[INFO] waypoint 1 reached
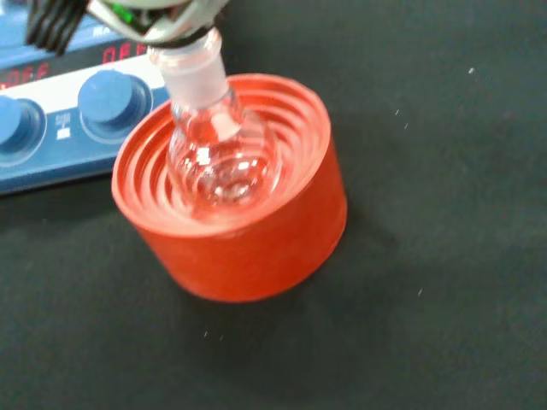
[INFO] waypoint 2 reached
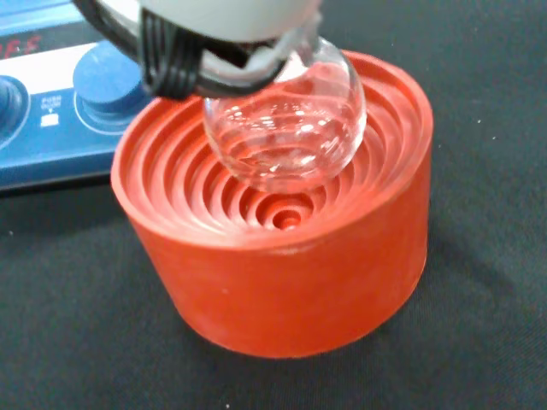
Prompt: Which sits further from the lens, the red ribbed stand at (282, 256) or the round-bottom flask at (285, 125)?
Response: the round-bottom flask

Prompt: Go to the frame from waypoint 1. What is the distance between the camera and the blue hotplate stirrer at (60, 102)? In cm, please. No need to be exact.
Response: 29 cm

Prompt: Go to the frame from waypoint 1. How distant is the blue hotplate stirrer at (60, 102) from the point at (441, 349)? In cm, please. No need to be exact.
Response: 23 cm

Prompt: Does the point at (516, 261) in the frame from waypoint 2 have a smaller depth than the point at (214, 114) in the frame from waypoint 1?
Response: yes

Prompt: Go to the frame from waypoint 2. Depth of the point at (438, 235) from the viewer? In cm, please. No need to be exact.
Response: 18 cm

